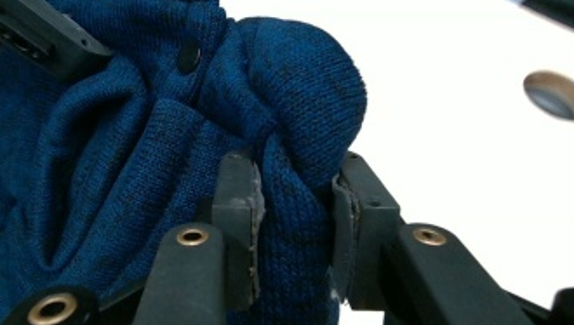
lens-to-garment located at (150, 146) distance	4.1 inches.
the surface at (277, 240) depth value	3.4 inches.
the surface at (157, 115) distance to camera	4.2 inches.
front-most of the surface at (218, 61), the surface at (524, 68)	The surface at (218, 61).
